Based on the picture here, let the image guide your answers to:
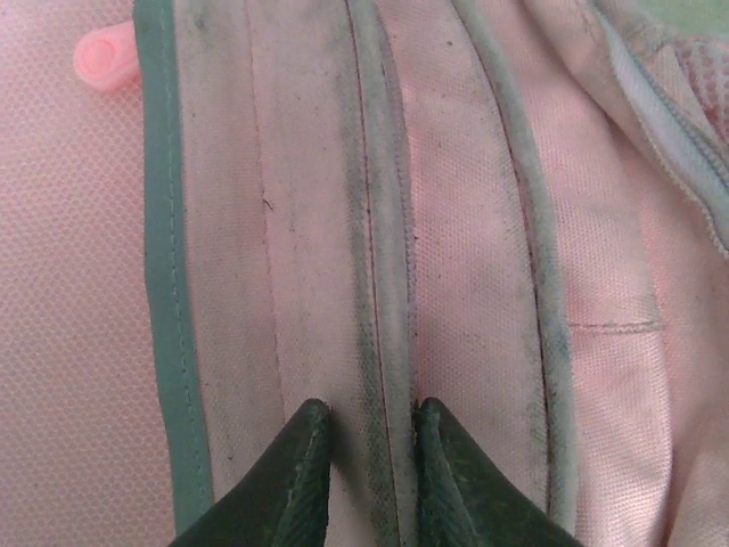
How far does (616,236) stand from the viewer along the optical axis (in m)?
0.124

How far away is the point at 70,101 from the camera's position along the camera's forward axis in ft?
0.392

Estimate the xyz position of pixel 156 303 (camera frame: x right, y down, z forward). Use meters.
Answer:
(-0.050, 0.007, 0.108)

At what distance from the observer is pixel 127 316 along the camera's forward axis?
0.116 m

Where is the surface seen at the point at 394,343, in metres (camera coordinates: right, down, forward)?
(0.007, 0.015, 0.094)

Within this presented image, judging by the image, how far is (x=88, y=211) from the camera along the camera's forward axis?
0.118m

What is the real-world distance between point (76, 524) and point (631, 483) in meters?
0.146

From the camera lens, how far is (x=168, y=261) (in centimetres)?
10.9

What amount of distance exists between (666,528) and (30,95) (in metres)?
0.209

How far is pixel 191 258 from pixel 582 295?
10.2 cm

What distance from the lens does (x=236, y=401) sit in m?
0.110

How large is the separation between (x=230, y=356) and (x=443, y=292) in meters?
0.056

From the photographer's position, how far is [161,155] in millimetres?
112

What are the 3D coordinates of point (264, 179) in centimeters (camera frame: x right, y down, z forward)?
(-2.5, -2.4, 11.5)

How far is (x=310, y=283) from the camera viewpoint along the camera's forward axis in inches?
4.16

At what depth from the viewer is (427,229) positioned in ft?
0.380

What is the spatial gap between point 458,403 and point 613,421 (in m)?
0.045

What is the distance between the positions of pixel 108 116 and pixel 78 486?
0.319ft
